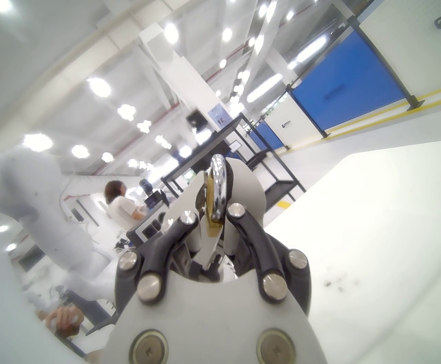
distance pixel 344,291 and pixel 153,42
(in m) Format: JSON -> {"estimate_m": 3.37}
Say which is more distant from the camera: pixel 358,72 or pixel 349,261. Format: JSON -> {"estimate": "pixel 358,72"}
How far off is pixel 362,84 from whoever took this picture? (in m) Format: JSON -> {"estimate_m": 1.82}
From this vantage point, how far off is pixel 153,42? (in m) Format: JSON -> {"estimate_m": 2.49}
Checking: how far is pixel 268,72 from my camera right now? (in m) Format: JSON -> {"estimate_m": 6.01}
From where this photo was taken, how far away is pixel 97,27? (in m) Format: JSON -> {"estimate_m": 2.38}
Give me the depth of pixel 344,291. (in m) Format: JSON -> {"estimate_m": 0.25}
